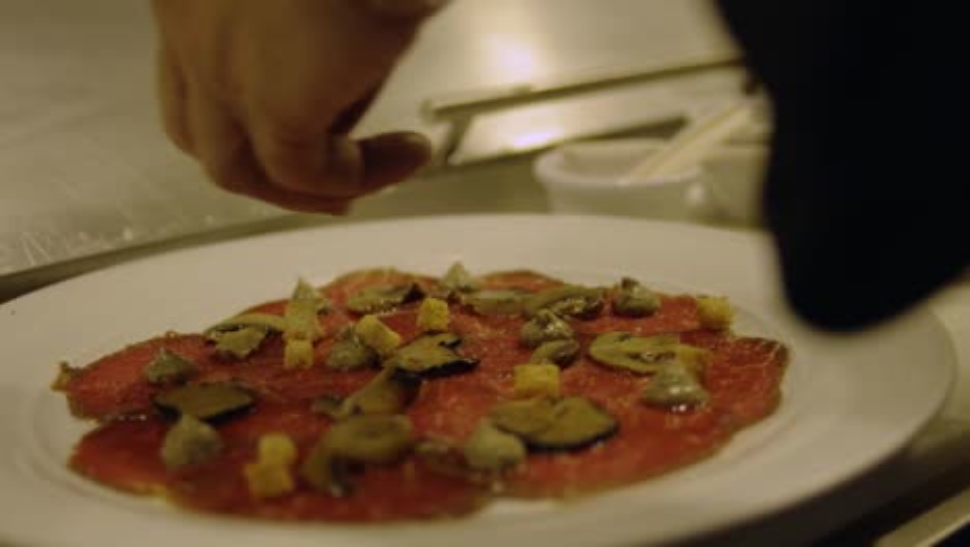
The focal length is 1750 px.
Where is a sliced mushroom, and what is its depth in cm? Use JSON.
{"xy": [554, 423], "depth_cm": 48.7}
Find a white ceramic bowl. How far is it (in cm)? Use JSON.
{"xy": [606, 185], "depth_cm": 73.1}
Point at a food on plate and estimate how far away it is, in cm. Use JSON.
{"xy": [421, 394], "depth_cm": 52.0}
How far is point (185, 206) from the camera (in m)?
0.750
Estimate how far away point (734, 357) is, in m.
0.539
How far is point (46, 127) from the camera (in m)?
0.790
